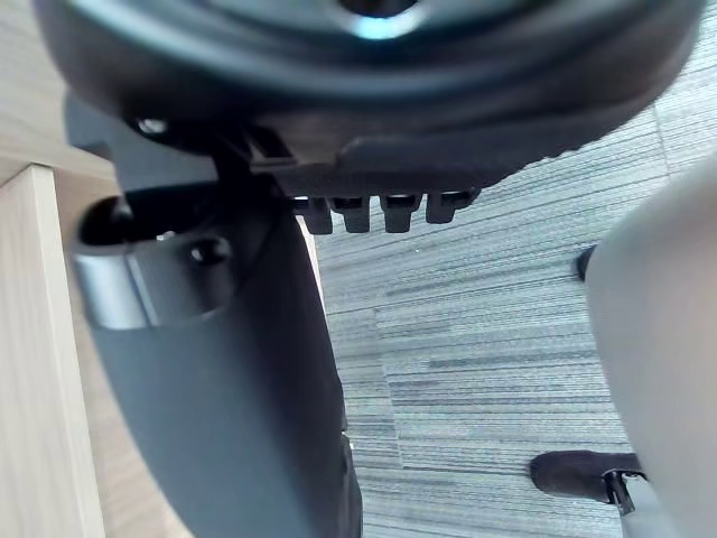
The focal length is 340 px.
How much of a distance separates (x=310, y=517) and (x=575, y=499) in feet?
2.104

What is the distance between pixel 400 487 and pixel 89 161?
2.290ft

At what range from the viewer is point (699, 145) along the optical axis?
0.451 metres

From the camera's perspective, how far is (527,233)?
0.545m

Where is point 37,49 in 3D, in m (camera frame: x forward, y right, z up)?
(0.204, -0.205, 0.140)

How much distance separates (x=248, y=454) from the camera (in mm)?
65

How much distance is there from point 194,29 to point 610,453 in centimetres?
67.8

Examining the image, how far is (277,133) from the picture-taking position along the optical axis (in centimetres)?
5.1

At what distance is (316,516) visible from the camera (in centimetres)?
7.7

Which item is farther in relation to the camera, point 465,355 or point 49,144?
point 465,355

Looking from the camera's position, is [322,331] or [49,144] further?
[49,144]

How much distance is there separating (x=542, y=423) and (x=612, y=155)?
16.68 inches

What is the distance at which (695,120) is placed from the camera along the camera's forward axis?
45.3 centimetres

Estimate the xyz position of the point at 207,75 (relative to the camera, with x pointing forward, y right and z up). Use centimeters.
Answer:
(4.2, -1.9, 2.4)

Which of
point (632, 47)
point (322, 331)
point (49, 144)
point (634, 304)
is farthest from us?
point (49, 144)

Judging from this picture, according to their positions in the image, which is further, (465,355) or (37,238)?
(465,355)

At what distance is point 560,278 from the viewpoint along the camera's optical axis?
52.7cm

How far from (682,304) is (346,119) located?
217mm

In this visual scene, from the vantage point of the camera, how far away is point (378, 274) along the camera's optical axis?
26.06 inches

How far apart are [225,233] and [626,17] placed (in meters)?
0.060

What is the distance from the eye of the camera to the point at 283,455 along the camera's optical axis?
68 millimetres

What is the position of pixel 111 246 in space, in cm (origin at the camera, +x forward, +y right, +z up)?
(4.9, -3.7, 0.4)

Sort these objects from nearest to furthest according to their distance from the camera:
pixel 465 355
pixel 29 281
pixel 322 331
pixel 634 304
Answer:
pixel 322 331
pixel 634 304
pixel 29 281
pixel 465 355
